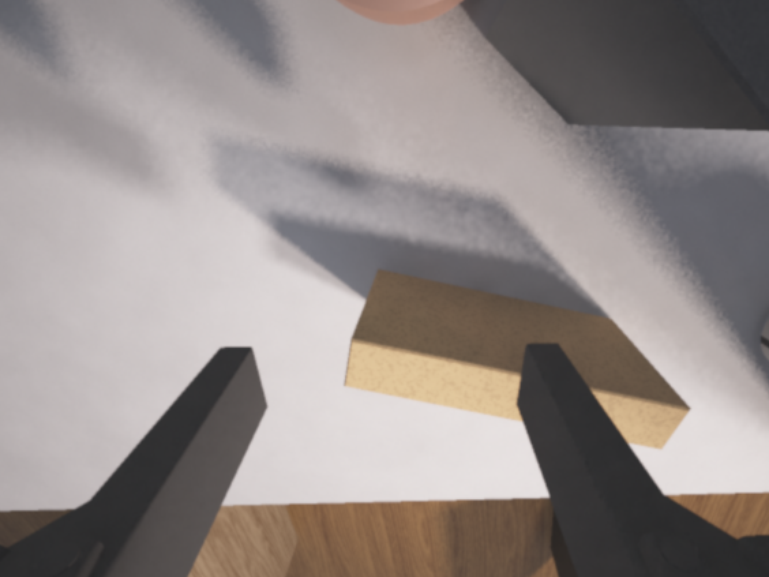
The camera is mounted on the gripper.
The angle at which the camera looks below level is 65°.
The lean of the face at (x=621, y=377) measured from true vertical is 0°.
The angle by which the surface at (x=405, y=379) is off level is 0°.
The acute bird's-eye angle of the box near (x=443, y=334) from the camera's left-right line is 10°.
